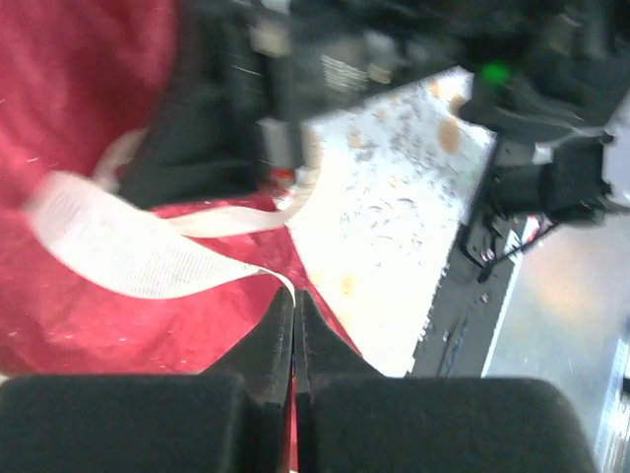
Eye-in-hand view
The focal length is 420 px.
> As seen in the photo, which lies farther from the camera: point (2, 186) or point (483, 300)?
point (483, 300)
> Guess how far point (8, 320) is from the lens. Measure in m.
0.215m
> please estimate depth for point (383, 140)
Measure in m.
0.438m
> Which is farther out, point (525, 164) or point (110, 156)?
point (525, 164)
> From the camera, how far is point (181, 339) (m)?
0.277m
